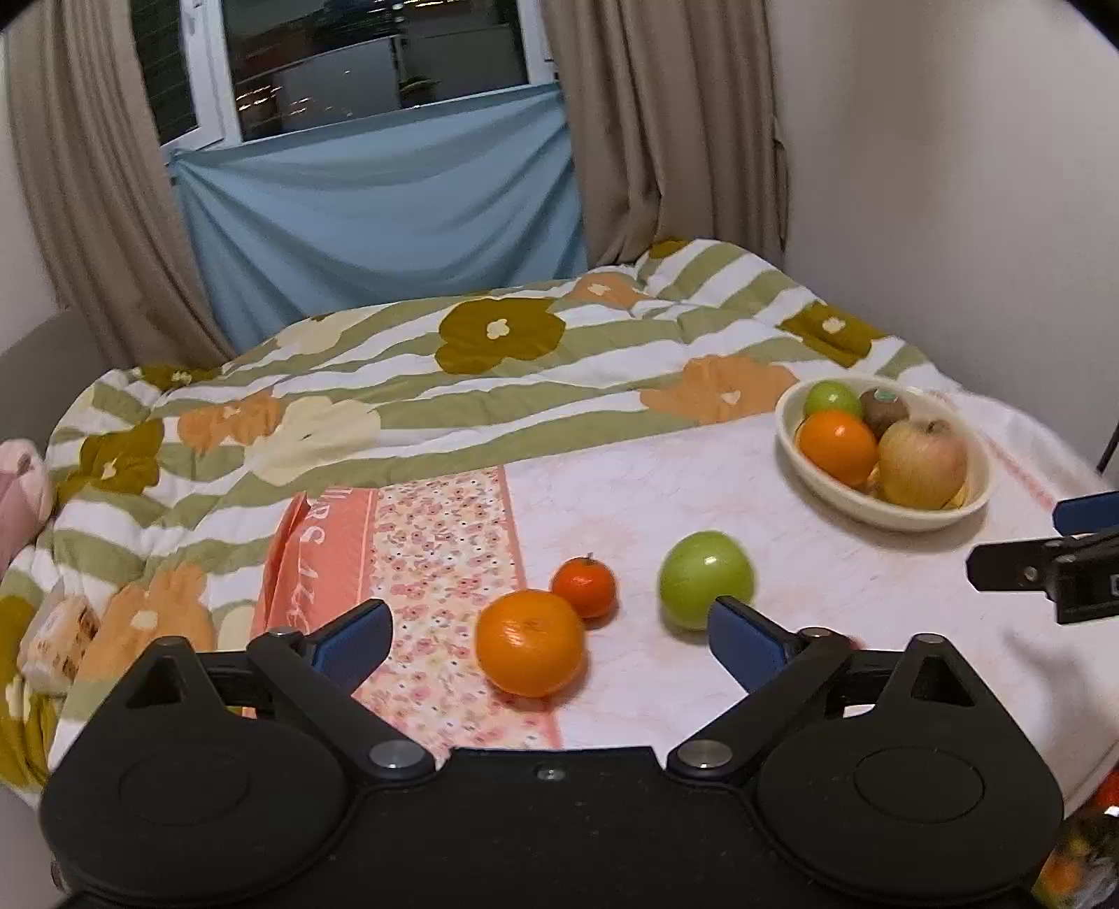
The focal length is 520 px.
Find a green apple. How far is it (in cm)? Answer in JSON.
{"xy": [705, 566], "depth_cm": 26.5}
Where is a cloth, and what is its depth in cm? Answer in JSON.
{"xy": [452, 197], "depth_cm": 131.4}
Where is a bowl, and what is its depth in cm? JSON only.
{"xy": [860, 506], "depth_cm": 30.4}
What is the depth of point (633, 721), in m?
0.25
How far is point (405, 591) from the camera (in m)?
0.34
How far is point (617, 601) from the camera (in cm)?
31.2
